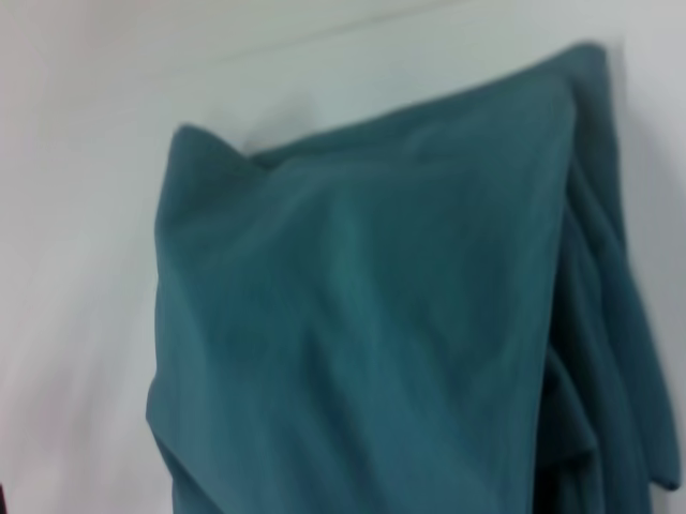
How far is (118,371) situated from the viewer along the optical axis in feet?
1.380

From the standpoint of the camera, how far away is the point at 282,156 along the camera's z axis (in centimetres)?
39.0

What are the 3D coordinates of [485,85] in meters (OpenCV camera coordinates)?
(0.068, -0.088, 0.330)

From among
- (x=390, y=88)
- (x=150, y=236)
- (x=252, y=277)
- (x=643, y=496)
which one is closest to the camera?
(x=643, y=496)

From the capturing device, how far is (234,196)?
34.4 cm

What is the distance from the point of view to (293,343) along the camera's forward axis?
0.268 metres

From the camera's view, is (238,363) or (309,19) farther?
(309,19)

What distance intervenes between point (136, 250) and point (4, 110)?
0.962 ft

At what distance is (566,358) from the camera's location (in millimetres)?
256

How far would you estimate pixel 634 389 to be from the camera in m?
0.249

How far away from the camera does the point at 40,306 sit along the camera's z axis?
0.493 metres

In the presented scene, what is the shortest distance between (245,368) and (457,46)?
0.672 ft

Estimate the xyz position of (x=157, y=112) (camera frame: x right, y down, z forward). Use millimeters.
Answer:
(-143, -109, 486)

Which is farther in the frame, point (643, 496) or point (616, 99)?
point (616, 99)

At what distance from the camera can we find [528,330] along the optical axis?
235mm

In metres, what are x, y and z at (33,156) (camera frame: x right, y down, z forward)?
(-0.275, -0.089, 0.570)

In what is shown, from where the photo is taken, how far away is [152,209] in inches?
17.80

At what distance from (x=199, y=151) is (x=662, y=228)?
9.45 inches

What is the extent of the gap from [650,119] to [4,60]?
24.83 inches

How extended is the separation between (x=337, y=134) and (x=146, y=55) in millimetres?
231

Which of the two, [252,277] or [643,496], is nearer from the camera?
[643,496]

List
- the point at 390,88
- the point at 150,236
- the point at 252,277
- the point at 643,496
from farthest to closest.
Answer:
1. the point at 150,236
2. the point at 390,88
3. the point at 252,277
4. the point at 643,496

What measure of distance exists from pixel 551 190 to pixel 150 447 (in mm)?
271
